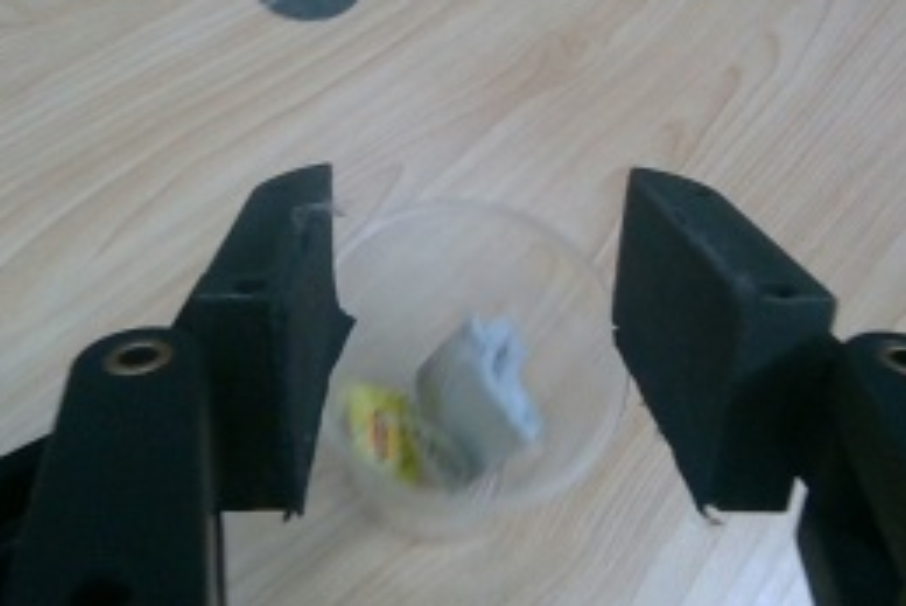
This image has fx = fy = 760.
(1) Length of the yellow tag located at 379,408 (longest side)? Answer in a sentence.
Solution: I'd put the yellow tag located at 379,408 at 25 mm.
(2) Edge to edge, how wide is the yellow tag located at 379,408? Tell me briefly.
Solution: The yellow tag located at 379,408: about 18 mm.
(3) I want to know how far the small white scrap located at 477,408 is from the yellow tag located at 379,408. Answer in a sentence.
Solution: It comes to 43 mm.
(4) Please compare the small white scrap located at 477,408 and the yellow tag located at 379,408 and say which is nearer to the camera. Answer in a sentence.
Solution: The nearer one is the small white scrap.
